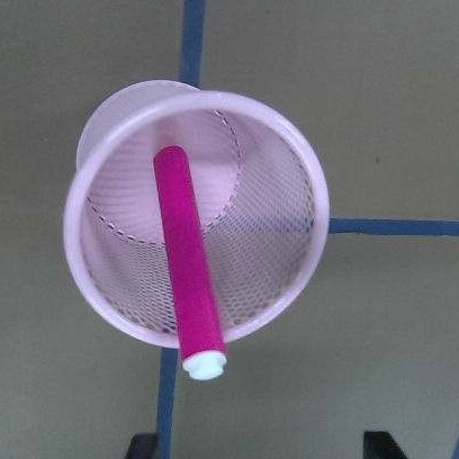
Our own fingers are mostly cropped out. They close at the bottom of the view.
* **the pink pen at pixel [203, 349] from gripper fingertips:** 4.0 centimetres.
